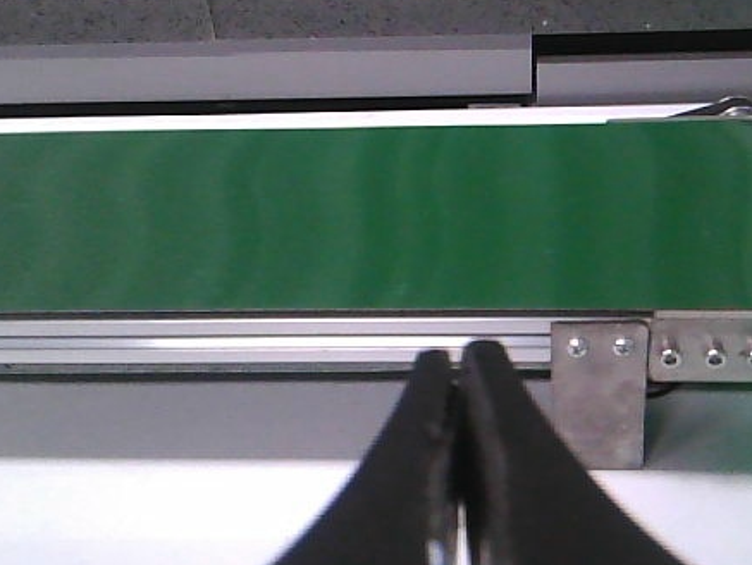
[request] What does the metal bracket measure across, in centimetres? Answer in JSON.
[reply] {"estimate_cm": 3.2}
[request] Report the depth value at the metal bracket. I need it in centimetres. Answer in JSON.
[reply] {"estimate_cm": 29.7}
